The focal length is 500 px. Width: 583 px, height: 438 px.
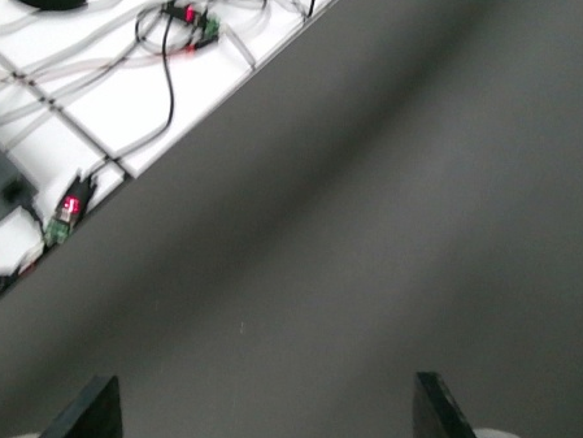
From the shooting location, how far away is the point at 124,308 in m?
0.633

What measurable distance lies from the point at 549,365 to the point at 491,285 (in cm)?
11.8

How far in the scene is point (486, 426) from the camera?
23.31 inches

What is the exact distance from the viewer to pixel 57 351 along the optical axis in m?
0.614

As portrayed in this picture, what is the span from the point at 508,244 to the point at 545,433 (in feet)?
0.768

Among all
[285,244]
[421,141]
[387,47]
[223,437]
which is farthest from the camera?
[387,47]

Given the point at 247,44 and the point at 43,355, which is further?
the point at 247,44

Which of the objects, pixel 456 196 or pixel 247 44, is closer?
pixel 456 196

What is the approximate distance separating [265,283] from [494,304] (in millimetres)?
295

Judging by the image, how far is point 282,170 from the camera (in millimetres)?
702

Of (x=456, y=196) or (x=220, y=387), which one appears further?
(x=456, y=196)

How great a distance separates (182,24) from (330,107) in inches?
10.74

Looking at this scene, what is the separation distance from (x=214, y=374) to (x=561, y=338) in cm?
43.6

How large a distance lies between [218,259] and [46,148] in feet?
0.977

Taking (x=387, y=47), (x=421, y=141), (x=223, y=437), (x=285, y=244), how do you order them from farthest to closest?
(x=387, y=47) > (x=421, y=141) > (x=285, y=244) > (x=223, y=437)

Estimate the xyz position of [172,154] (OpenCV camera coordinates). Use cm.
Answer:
(-16.8, -9.1, 70.9)

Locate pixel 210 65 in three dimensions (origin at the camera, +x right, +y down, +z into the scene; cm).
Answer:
(-12.2, -23.3, 76.5)

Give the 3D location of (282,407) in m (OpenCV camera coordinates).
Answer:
(-0.011, 0.223, 0.596)

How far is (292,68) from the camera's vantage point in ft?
2.495

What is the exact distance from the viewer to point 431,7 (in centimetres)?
80.5

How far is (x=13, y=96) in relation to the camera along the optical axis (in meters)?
0.738

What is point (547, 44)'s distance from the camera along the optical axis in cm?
78.5

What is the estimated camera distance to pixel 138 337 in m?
0.622
